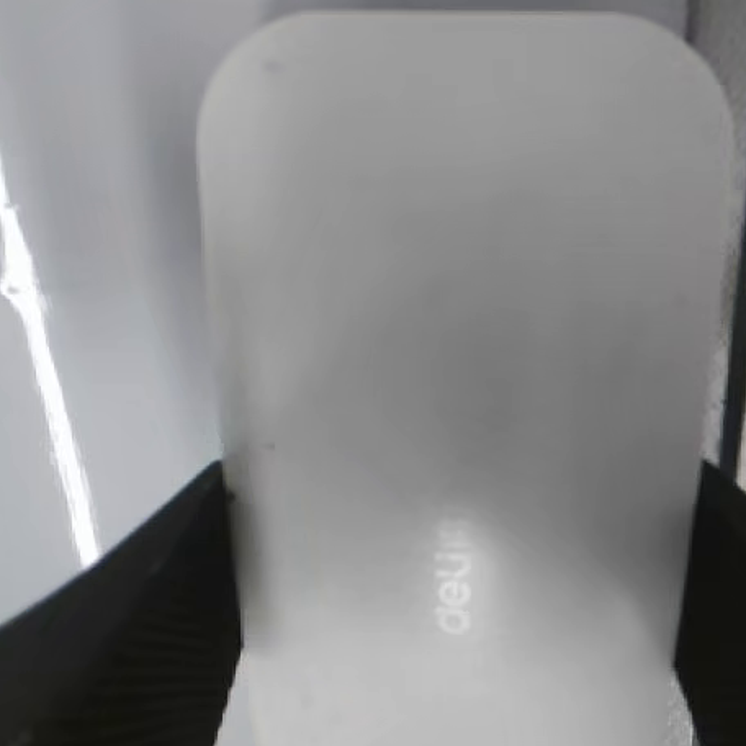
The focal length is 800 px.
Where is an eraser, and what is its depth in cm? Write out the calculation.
Location: (467, 357)
Endpoints: (223, 388), (709, 388)
Size in the image = 709 - 223 = 486 px
Physical size ≈ 5.9 cm
Depth = focal length * physical size / size in the image = 800 * 5.9 / 486 = 9.7 cm
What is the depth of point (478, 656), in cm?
10.8
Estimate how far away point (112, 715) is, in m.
0.072
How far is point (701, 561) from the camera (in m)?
0.100
